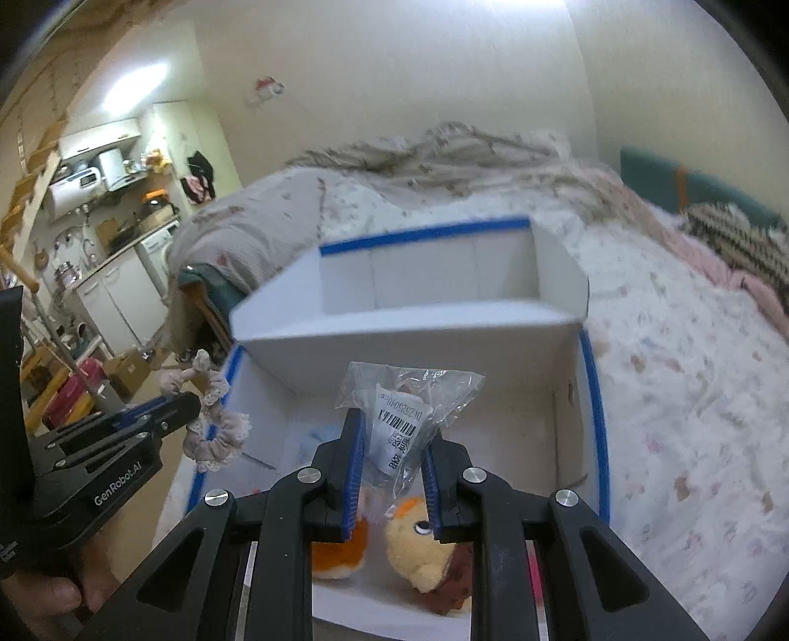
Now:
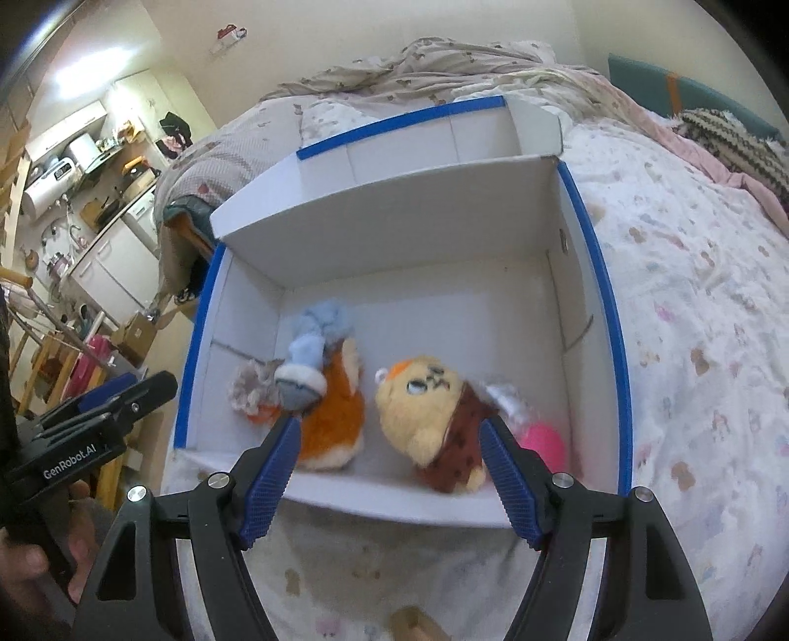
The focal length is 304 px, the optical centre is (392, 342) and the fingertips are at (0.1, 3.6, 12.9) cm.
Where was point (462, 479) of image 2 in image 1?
[456, 605]
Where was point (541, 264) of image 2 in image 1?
[546, 405]
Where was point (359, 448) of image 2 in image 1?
[361, 566]
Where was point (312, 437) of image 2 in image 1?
[321, 556]
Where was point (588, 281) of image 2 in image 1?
[587, 438]
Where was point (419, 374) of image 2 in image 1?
[424, 516]
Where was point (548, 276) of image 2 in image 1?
[551, 418]
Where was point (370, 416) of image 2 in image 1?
[374, 542]
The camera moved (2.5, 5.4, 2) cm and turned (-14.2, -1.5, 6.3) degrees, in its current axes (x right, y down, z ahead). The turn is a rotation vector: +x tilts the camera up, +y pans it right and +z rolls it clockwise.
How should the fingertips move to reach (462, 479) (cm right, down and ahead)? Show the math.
In image 1: (456, 605)
Lens distortion: too large to triangulate
Depth ≈ 17.4 cm
Right of the camera ≈ 4.4 cm
Down from the camera ≈ 8.6 cm
Offset = (right, down, depth) - fingertips = (4.4, 8.6, 17.4) - (0.1, 3.6, 12.9) = (4.3, 5.0, 4.5) cm
If I closed now, would that point be between the fingertips? no
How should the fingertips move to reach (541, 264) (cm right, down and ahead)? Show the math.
In image 1: (546, 405)
Lens distortion: too large to triangulate
Depth ≈ 27.0 cm
Right of the camera ≈ 14.9 cm
Down from the camera ≈ -7.8 cm
Offset = (right, down, depth) - fingertips = (14.9, -7.8, 27.0) - (0.1, 3.6, 12.9) = (14.8, -11.4, 14.1) cm
If I closed now, would that point be between the fingertips? no
